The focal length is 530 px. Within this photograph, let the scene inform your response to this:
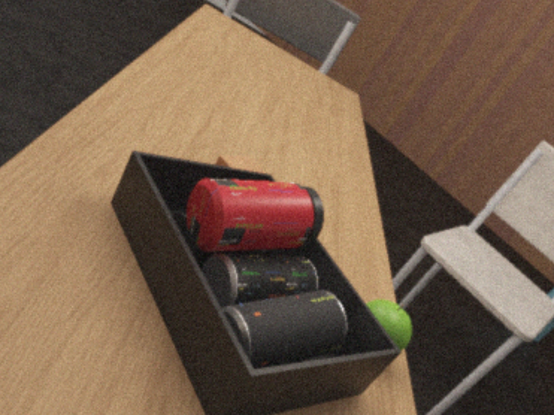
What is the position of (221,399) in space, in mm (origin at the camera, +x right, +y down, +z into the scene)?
(-46, 161, 435)

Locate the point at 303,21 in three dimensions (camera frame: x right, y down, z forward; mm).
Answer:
(91, -624, 1859)

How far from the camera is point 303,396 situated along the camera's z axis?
0.493 m

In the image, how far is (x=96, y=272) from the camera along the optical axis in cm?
52.3

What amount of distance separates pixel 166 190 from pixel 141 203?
81 mm

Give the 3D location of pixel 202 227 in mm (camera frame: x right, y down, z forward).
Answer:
(-74, 21, 528)

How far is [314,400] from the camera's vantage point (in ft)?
1.692

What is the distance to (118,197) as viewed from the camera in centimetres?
60.9

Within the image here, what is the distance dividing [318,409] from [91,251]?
0.923ft

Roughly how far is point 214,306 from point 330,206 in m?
0.505

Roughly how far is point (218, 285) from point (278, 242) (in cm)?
7.8

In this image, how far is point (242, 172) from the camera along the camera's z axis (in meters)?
0.687

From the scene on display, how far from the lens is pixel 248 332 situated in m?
0.463

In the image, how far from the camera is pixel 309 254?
646 mm

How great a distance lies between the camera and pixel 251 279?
0.531 metres

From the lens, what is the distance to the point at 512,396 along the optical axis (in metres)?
2.105
